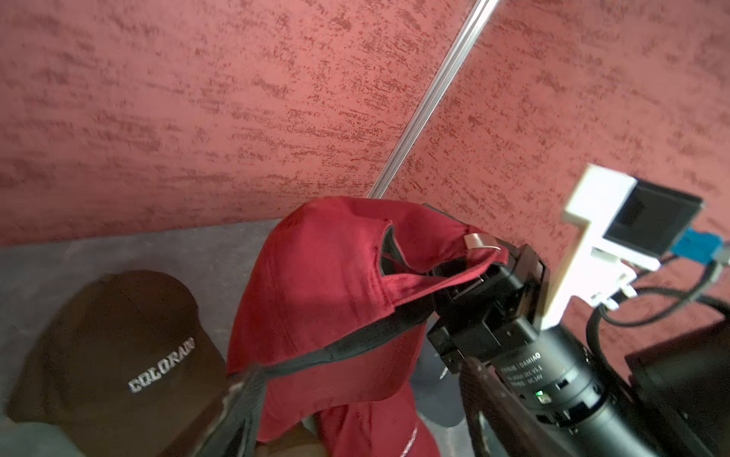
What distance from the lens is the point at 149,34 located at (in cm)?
33.1

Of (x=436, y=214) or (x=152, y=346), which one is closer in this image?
(x=436, y=214)

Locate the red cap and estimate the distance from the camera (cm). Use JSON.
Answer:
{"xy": [316, 277], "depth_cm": 15.2}

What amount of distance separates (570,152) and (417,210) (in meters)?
0.556

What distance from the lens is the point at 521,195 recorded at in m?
0.624

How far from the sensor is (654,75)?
18.30 inches

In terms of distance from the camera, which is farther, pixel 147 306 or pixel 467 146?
pixel 467 146

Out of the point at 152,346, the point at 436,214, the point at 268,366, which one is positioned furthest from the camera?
the point at 152,346

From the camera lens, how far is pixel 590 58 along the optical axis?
1.708ft

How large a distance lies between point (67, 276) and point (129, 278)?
0.553ft

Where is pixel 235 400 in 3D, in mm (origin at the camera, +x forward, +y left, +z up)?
(75, 37, -48)

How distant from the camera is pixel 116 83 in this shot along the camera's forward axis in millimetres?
346

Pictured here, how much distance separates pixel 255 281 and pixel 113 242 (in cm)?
47.3

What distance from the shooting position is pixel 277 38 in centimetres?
41.8

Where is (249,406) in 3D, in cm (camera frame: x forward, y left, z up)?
(8.4, 3.7, -5.5)

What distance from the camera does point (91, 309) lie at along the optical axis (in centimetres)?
29.2

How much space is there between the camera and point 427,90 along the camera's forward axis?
2.402 feet

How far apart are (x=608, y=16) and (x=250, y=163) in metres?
0.764
